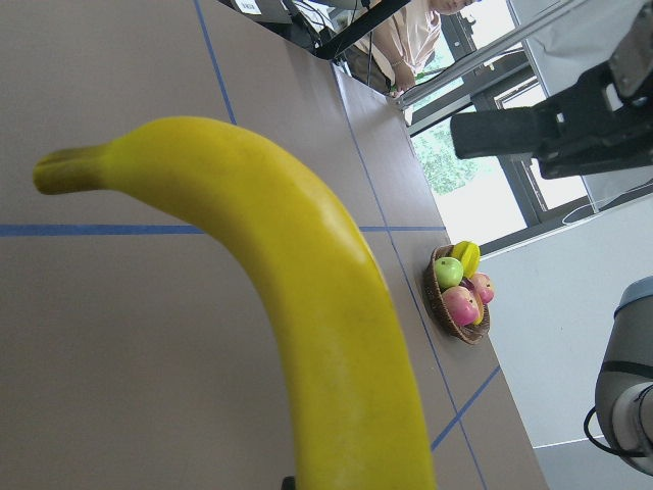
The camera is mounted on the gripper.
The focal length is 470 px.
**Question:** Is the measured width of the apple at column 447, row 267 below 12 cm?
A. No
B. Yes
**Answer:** B

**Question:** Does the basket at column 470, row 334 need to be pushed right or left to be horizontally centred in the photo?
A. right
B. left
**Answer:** B

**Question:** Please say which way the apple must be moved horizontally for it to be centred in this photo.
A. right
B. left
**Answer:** B

